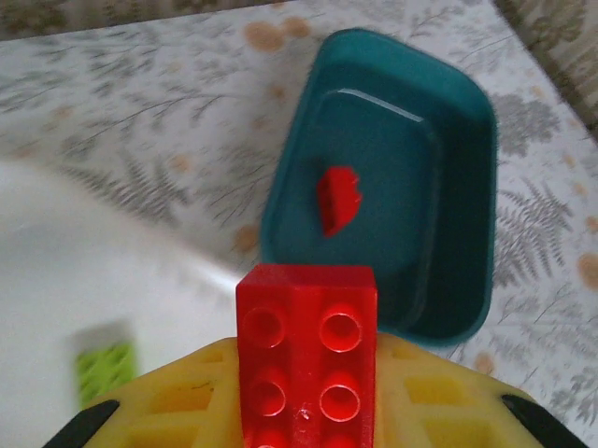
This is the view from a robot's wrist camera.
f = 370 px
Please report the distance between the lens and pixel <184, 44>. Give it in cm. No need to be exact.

33 centimetres

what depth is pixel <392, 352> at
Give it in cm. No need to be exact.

8 centimetres

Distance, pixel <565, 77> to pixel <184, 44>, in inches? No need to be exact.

20 inches

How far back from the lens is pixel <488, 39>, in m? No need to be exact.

0.46 metres

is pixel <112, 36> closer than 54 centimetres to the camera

yes

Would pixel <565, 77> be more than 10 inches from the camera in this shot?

yes

